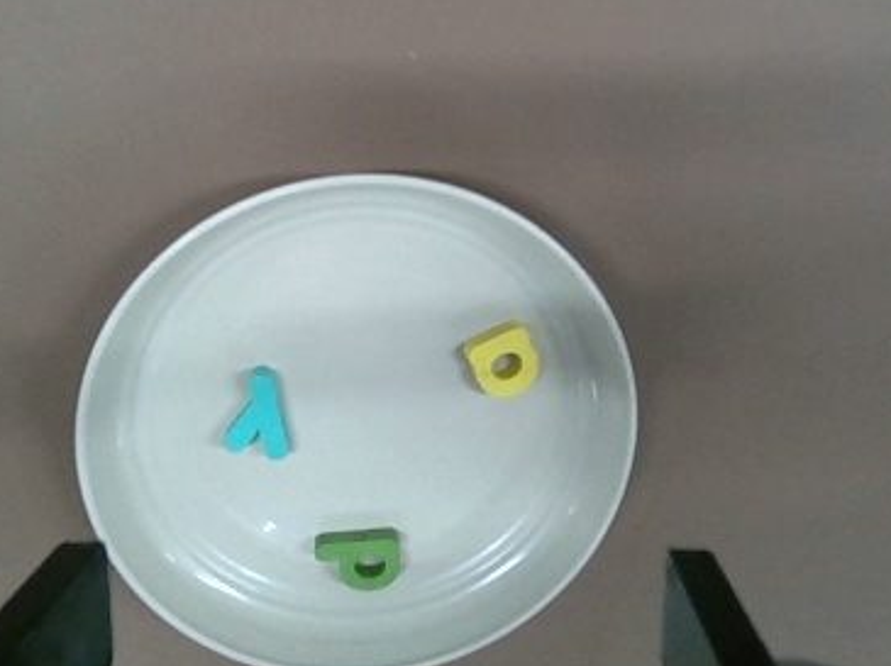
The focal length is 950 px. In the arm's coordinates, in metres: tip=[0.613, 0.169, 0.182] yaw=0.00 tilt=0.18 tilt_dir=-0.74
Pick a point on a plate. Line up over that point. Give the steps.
Plate: at (401, 274)
Going straight down, the gripper lands at: (353, 274)
Error right in the picture: about 0.017 m
Error up in the picture: about -0.001 m
Picture right, in the arm's axes = (cos(yaw), sin(yaw)) = (cos(0.00), sin(0.00)) = (1.000, 0.000)
Picture up, in the arm's axes = (-sin(yaw), cos(yaw)) = (0.000, 1.000)
Move = error right * picture right + error up * picture up = 0.017 * (1.000, 0.000) + (-0.001) * (0.000, 1.000) = (0.017, -0.001) m
New position = tip + move = (0.613, 0.169) + (0.017, -0.001) = (0.630, 0.168) m
Length of the move = sqrt(0.017^2 + (-0.001)^2) = 0.017 m
Already lined up (within 0.02 m)? 0.017 < 0.02, so yes
